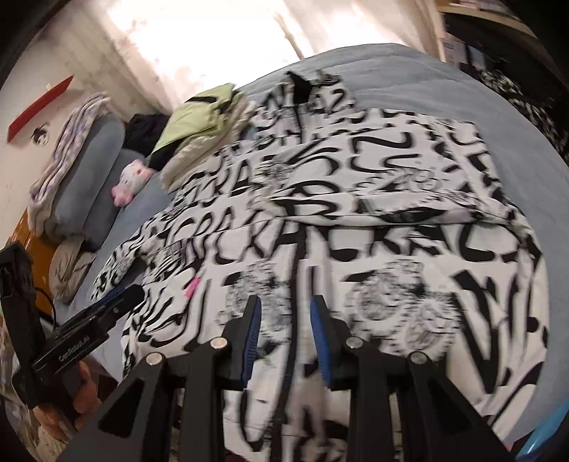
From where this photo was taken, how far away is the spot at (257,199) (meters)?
Looks like 0.365 m.
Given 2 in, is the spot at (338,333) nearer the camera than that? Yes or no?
No
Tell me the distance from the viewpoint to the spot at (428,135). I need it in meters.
Around 0.275 m.
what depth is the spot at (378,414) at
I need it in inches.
About 1.7 in from the camera.
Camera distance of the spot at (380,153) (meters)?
0.299 m or so.
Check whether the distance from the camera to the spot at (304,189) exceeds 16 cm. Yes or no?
Yes
